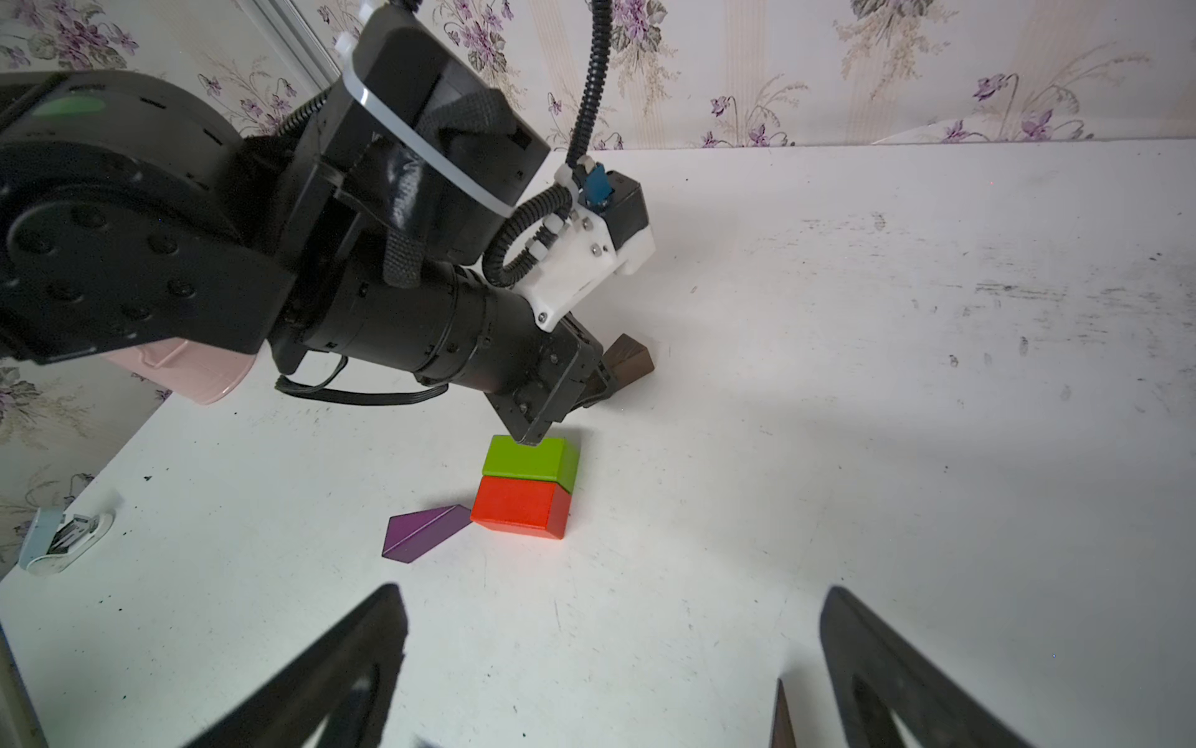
The red block near column 525, row 507 — depth, in millimetres?
~278 millimeters
Length of the red block near column 525, row 507 (longest side), in millimetres?
~64 millimeters
the depth at the green block near column 512, row 460, in millimetres?
~300 millimeters
